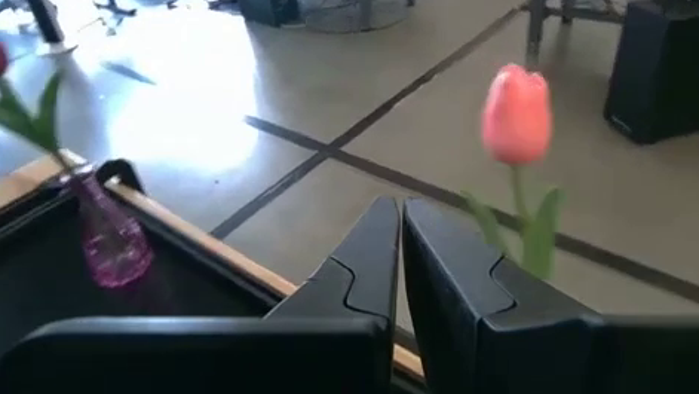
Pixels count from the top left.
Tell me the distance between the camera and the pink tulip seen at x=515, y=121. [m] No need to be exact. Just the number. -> 0.22
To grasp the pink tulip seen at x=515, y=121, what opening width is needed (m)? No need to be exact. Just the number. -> 0.03
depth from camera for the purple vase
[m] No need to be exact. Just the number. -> 0.55
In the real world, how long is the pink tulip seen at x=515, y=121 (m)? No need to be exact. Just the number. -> 0.05
